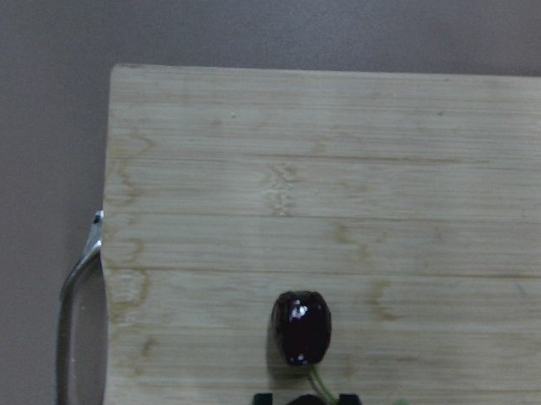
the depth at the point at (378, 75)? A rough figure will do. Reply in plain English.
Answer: The point at (378, 75) lies at roughly 172 millimeters from the camera.
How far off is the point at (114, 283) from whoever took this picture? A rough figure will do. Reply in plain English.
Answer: The range from the camera to the point at (114, 283) is 160 millimeters.
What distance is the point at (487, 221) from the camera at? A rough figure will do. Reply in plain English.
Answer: From where the picture was taken, the point at (487, 221) is about 164 millimeters away.
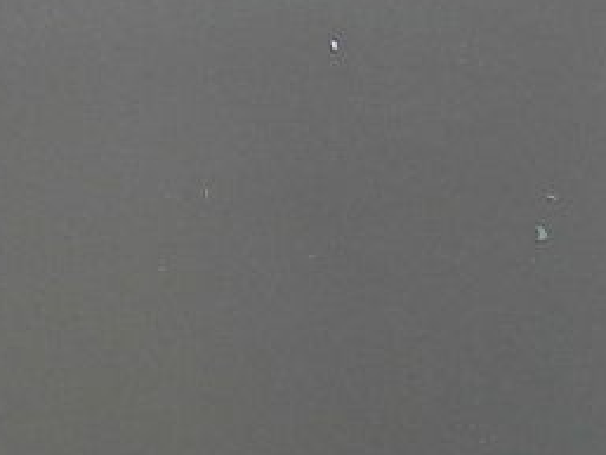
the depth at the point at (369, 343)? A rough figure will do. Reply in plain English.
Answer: The point at (369, 343) lies at roughly 384 millimeters from the camera.
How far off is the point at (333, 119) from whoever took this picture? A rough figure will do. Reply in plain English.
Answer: The range from the camera to the point at (333, 119) is 391 millimeters.
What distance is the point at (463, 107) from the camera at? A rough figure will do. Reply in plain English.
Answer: From where the picture was taken, the point at (463, 107) is about 416 millimeters away.
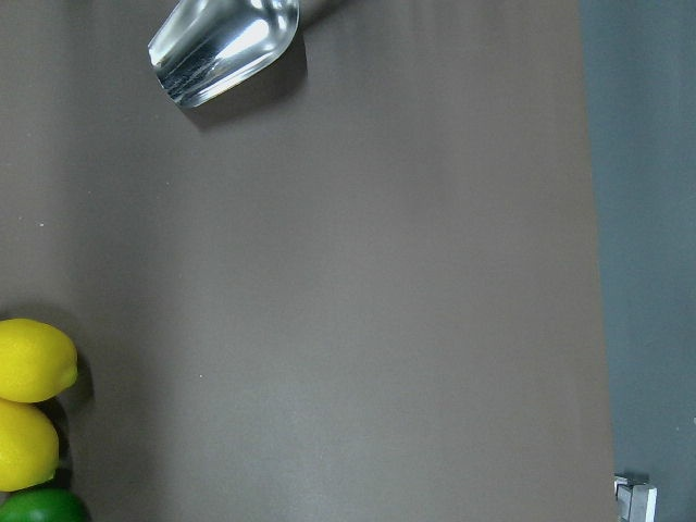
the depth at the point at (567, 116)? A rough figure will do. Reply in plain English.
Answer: The point at (567, 116) lies at roughly 493 millimeters from the camera.
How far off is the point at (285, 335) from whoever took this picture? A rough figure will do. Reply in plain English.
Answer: The range from the camera to the point at (285, 335) is 468 millimeters.
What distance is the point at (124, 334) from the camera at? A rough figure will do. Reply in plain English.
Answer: From where the picture was taken, the point at (124, 334) is about 457 millimeters away.
